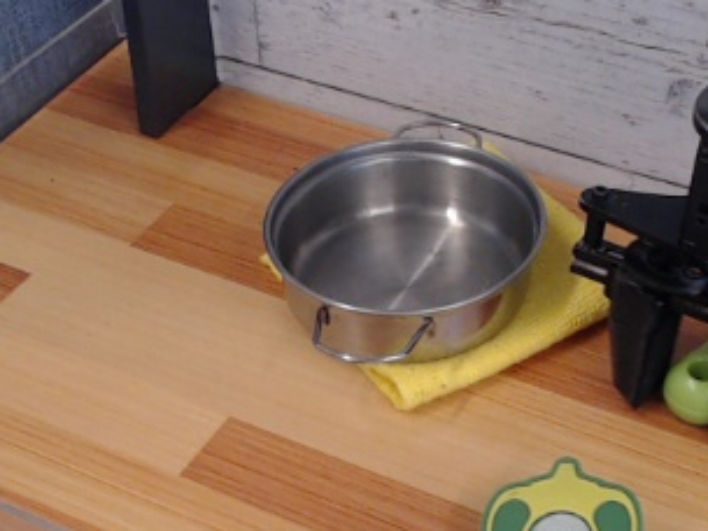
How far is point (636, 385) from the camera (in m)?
0.473
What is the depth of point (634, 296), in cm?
44.8
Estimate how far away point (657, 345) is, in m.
0.476
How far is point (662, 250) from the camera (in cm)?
44.9
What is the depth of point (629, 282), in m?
0.446
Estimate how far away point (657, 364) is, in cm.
48.6
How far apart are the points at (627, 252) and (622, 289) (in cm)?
1.3
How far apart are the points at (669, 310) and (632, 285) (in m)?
0.030
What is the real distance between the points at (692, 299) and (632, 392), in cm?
4.1
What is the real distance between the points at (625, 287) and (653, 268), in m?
0.011
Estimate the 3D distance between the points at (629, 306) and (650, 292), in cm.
1.0
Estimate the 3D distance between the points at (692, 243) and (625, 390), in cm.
6.4
